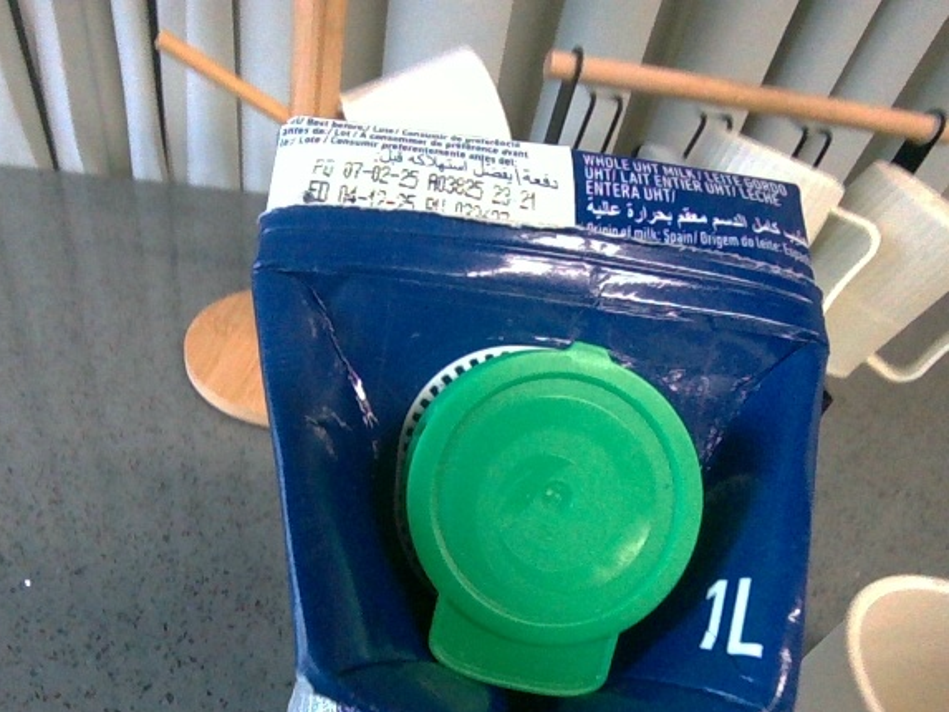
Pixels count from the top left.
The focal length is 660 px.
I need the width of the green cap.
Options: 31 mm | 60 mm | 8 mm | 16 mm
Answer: 31 mm
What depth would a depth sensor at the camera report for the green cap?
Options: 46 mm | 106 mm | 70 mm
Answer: 70 mm
